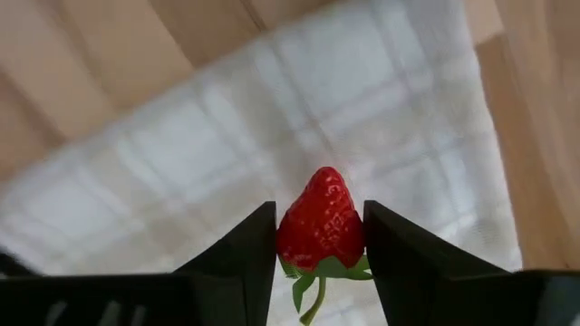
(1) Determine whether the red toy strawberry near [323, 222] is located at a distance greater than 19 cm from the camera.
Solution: no
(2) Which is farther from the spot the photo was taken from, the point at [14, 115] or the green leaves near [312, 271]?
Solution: point at [14, 115]
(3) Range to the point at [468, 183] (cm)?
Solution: 13.0
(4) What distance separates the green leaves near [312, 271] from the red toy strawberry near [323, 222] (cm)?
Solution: 1.6
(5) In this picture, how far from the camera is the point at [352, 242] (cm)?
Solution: 9.4
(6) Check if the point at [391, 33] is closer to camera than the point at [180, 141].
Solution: yes
